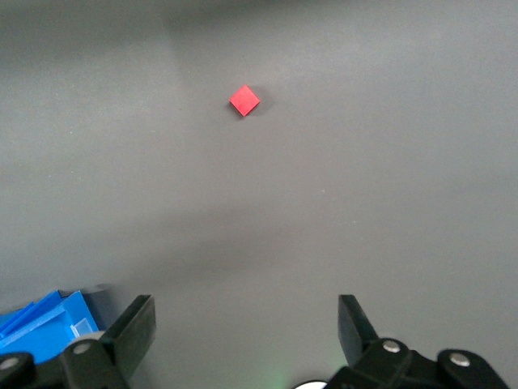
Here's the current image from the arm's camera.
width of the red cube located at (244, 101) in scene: 3.9 centimetres
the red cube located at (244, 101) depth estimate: 51.4 centimetres
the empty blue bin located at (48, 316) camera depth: 53.0 centimetres
